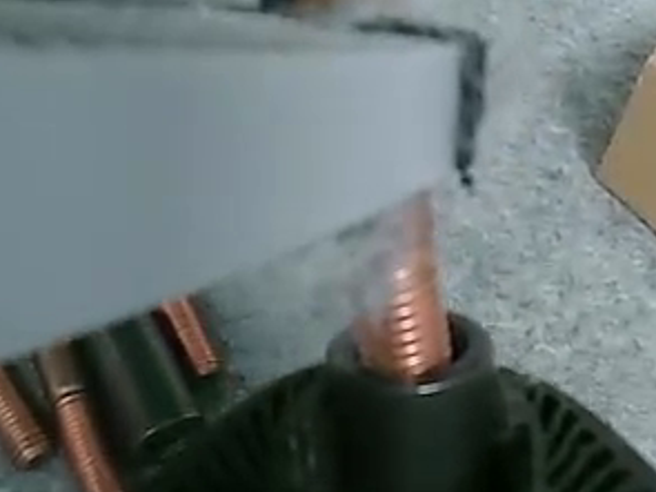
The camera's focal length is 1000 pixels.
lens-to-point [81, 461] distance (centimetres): 23
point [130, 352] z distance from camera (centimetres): 24
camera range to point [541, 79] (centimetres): 33
